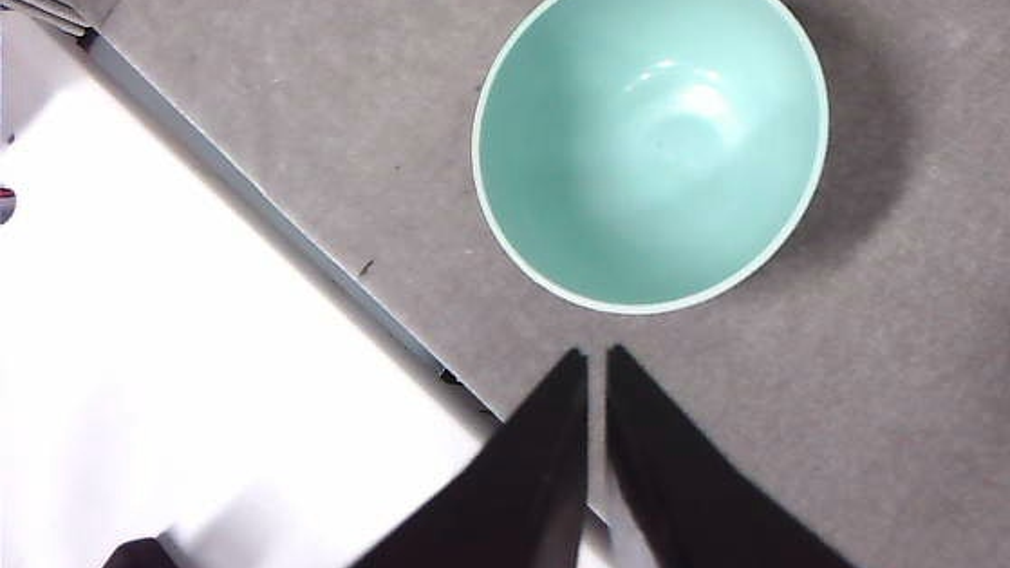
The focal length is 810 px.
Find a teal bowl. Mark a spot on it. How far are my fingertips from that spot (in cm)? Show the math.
Where the fingertips would meet: pixel (598, 374), depth ≈ 12.3 cm
Teal bowl: pixel (653, 116), depth ≈ 32.5 cm
Ahead = object depth - fingertip depth = 32.5 - 12.3 = 20.2 cm
Right of the fingertips ≈ 2.3 cm
Down from the fingertips ≈ -5.4 cm
Straight-line distance = √(ahead² + right² + down²) = √(20.2² + 2.3² + (-5.4)²) = 21.0 cm
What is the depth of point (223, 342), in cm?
37.0
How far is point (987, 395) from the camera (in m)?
0.27
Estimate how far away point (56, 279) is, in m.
0.41
